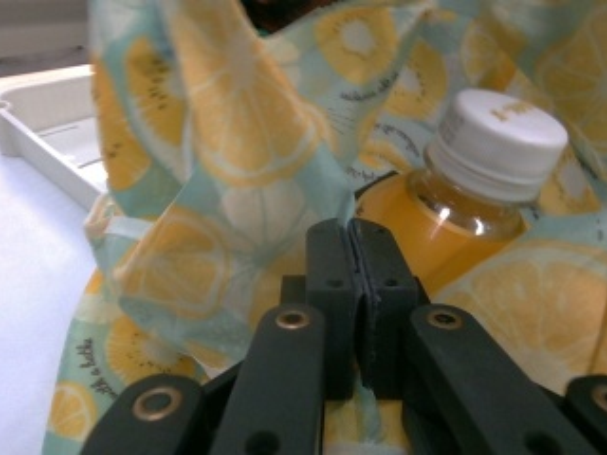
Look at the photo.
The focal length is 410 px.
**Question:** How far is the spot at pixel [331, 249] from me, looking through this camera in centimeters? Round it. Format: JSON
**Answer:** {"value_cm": 9}

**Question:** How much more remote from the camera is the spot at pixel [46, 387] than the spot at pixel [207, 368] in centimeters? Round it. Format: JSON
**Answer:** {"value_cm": 6}

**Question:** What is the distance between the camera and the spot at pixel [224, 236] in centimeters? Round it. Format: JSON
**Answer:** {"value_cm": 11}

